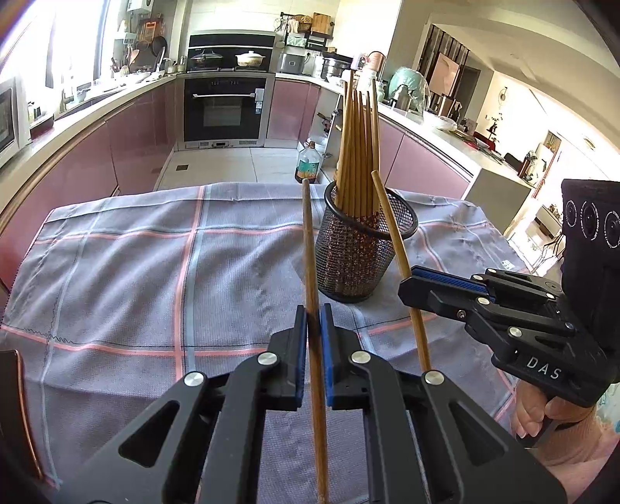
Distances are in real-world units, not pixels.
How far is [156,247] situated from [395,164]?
1.04 m

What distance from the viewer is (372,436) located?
4.7cm

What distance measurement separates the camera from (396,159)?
100.1 cm

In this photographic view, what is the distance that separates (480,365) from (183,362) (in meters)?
0.31

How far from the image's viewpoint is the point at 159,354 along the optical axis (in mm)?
156

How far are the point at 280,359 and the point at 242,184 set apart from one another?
0.31m

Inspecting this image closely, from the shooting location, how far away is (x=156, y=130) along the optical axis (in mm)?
1281

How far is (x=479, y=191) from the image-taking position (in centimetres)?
66.4

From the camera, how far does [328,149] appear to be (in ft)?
5.81

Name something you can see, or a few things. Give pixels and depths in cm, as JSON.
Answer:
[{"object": "black built-in oven", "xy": [225, 111], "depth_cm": 187.0}, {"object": "darker chopstick", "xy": [308, 240], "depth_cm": 15.5}, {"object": "oil bottle", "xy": [309, 163], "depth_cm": 175.3}]

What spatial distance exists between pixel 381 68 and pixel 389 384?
1959mm

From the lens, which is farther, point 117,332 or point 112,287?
point 112,287

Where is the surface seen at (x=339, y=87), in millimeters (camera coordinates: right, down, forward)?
(196, -1157, 1392)

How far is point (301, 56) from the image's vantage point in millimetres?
1740

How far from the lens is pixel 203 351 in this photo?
0.17 meters

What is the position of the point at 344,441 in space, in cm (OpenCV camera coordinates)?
(2.5, 14.8, 14.1)

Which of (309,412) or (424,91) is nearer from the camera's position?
(309,412)
